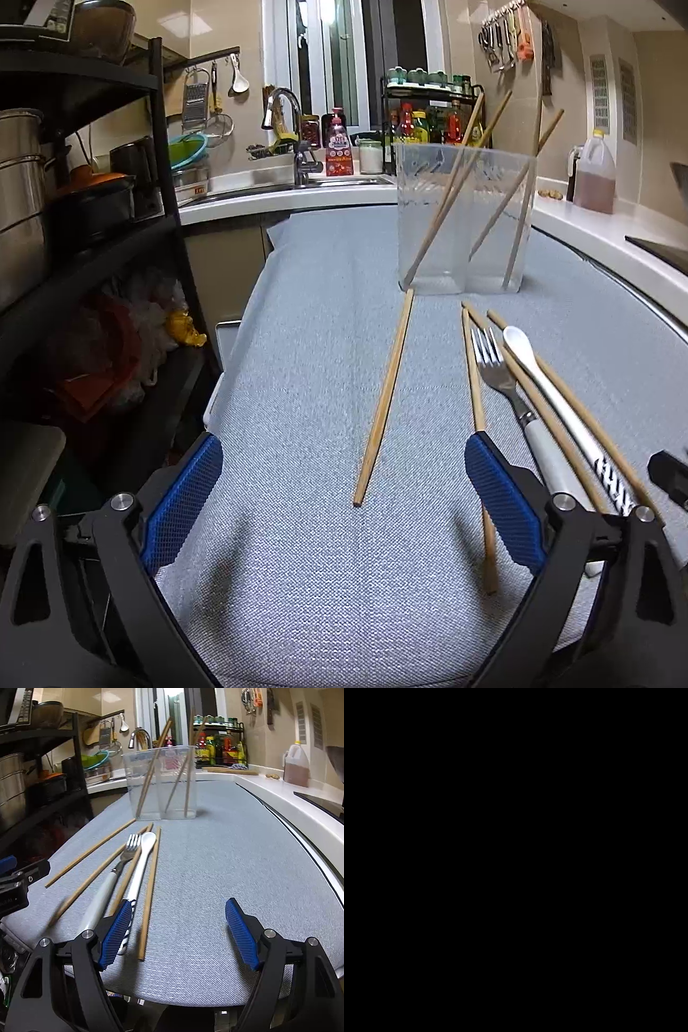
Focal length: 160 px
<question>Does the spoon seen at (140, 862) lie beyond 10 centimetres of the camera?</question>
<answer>yes</answer>
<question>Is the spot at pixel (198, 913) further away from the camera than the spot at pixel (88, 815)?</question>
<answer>no</answer>
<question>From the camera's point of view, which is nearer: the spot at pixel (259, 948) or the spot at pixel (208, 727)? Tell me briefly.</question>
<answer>The spot at pixel (259, 948), I think.</answer>
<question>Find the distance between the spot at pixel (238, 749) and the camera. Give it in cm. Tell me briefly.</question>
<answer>It's about 90.6 centimetres away.</answer>
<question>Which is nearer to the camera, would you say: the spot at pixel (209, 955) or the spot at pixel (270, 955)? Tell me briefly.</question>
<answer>That's the spot at pixel (270, 955).</answer>
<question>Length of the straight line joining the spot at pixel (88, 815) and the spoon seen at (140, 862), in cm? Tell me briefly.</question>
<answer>That's roughly 84.9 centimetres.</answer>
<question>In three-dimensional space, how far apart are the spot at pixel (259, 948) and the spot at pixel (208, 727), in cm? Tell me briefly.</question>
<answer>Somewhere around 131.8 centimetres.</answer>
